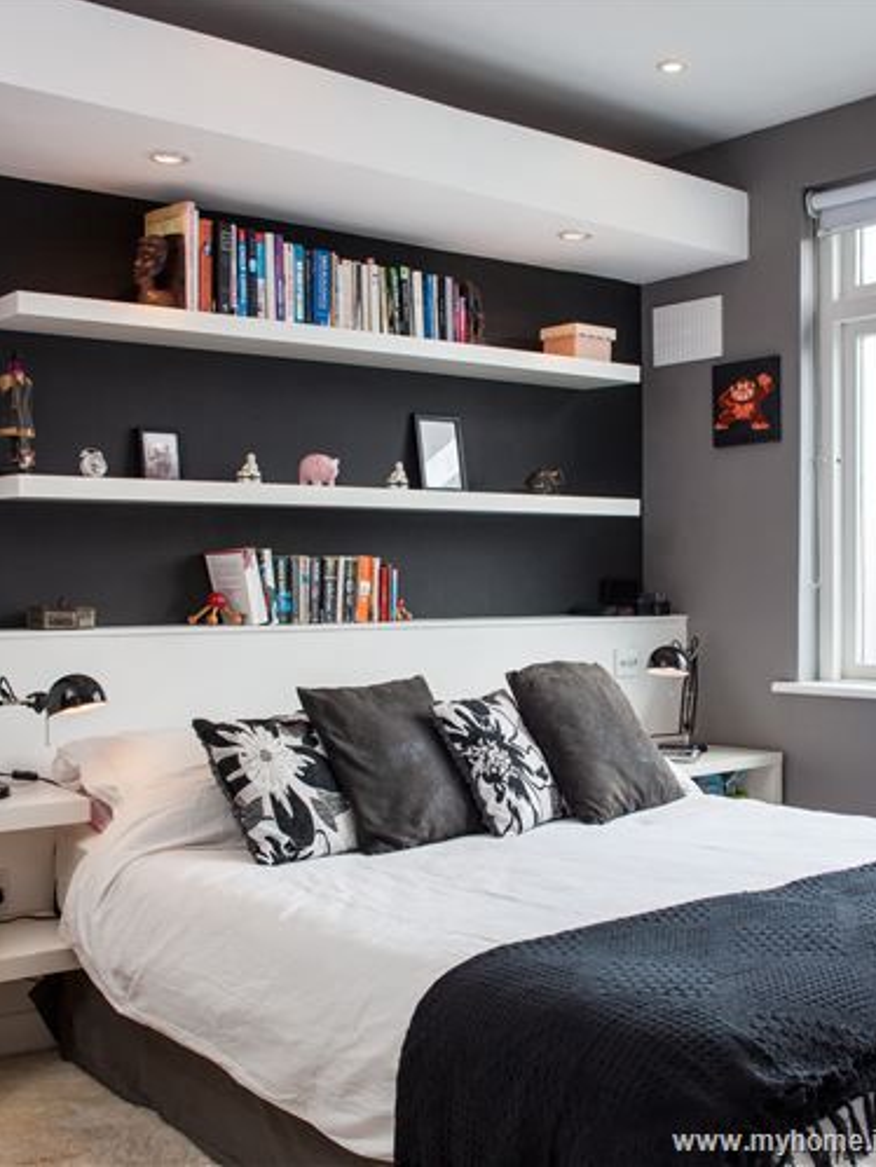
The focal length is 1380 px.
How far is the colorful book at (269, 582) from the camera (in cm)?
395.3
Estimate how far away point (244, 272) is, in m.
3.814
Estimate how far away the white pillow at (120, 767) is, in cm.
338.5
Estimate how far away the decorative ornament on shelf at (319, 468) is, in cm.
410.9
